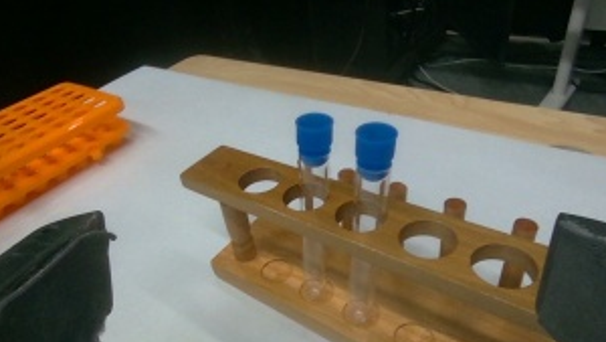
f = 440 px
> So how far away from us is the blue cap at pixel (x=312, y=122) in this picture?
approximately 18.4 cm
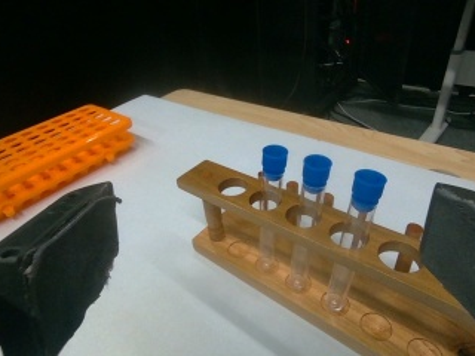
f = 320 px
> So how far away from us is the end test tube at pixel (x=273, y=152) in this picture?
approximately 20.0 cm
